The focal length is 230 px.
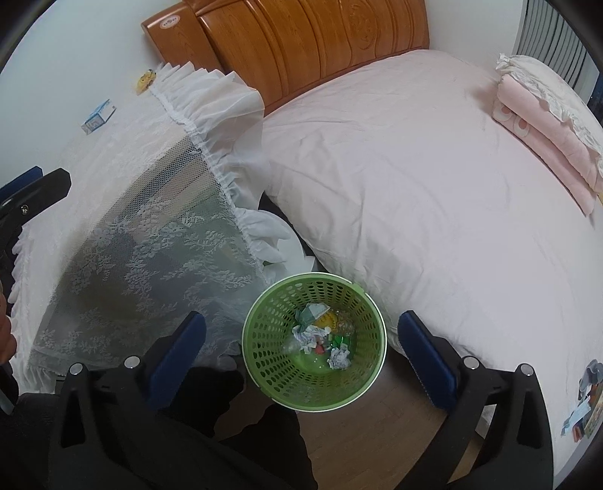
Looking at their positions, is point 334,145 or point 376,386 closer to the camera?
point 334,145

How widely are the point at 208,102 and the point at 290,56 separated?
22.31 inches

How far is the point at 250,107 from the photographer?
0.731 feet

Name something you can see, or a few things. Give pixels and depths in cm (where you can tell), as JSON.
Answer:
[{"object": "pink bed", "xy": [415, 169], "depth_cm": 52.8}, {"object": "folded quilt", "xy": [546, 132]}, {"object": "green mesh basket", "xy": [263, 339]}]

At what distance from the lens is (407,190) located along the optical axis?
507mm

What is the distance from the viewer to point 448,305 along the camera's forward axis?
39.3 cm

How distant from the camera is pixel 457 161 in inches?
20.62

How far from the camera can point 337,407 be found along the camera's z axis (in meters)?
0.334

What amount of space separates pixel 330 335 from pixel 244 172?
47.2 cm

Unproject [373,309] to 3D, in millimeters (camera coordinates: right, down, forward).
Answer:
(129, 109, 391)

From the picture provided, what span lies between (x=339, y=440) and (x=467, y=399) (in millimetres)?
1004

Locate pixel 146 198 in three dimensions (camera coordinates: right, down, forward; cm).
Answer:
(-18.6, -6.0, 23.1)

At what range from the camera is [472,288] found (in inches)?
15.47

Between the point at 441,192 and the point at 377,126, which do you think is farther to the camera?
the point at 377,126

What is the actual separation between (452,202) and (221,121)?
531 mm

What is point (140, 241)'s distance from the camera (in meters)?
0.260

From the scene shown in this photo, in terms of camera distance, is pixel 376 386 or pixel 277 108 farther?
pixel 376 386

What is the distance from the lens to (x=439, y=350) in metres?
0.074
